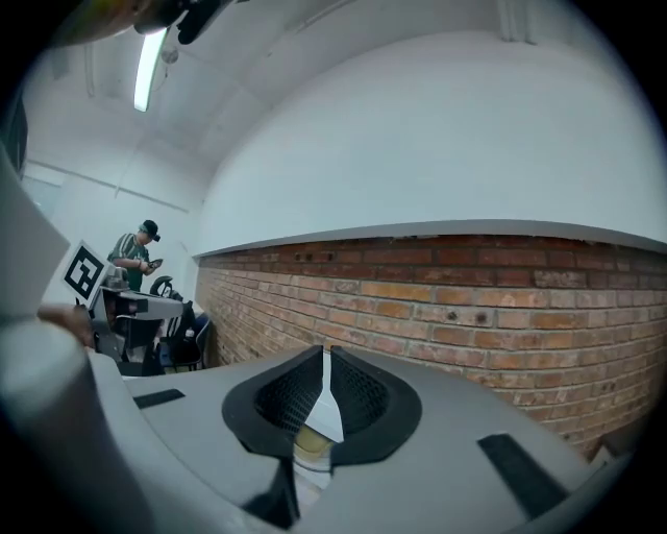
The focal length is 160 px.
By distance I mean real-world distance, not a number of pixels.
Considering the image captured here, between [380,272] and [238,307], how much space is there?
3.467ft

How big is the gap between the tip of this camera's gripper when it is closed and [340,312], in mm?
499

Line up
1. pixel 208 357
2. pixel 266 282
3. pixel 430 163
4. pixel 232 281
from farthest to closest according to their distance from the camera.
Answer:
pixel 208 357 → pixel 232 281 → pixel 266 282 → pixel 430 163

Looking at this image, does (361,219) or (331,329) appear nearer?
(361,219)

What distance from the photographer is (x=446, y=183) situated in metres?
0.32

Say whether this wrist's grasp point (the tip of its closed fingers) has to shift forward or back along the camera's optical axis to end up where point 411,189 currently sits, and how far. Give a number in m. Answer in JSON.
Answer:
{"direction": "forward", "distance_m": 0.266}

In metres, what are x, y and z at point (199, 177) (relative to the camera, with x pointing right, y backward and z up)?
(-2.306, -2.077, 1.583)

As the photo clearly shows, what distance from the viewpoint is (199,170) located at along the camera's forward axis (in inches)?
80.67

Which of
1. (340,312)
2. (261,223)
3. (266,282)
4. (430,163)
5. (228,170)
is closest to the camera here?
(430,163)

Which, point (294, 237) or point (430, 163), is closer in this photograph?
point (430, 163)

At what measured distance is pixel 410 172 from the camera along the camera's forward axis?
38.0 centimetres

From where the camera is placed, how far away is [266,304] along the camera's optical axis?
0.86 m

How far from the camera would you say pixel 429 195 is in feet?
1.12

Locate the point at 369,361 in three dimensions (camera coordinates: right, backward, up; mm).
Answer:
(24, -86, -57)

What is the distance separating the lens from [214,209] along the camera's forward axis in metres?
1.55

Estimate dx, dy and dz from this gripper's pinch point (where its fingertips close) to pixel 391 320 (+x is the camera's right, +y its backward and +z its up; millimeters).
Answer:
(205, -373, -120)

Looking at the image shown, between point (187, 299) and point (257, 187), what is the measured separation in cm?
235.3

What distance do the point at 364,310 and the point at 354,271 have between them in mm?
146

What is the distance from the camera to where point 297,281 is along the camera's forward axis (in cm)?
74.8

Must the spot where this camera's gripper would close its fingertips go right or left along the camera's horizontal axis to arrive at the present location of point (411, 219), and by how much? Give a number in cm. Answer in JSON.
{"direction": "right", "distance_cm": 21.1}

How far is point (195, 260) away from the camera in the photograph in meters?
2.11

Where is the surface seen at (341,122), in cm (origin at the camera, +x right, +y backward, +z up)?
(5.1, -58.3, 67.9)

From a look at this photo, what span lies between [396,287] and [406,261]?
92 mm

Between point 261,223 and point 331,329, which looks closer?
point 331,329

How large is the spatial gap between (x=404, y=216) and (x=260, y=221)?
0.71m

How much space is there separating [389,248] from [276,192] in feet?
2.04

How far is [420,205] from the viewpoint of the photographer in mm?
353
